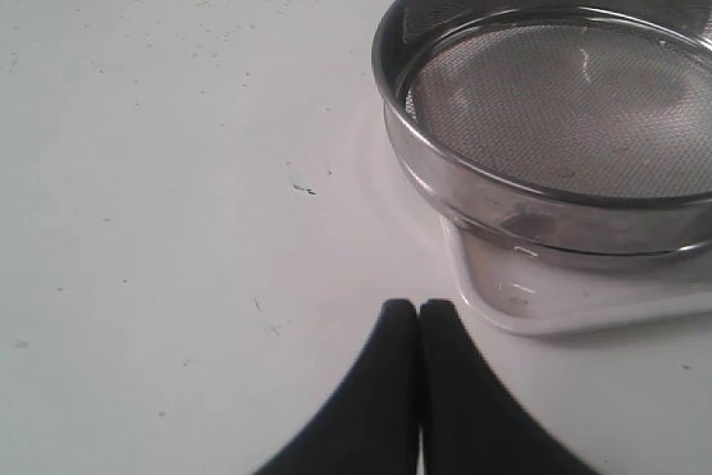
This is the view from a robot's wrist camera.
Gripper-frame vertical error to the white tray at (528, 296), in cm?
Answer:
Down by 7.0 cm.
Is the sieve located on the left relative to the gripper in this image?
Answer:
No.
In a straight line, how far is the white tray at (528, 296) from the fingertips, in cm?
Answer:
approx 15.9 cm
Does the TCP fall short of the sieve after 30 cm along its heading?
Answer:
No.
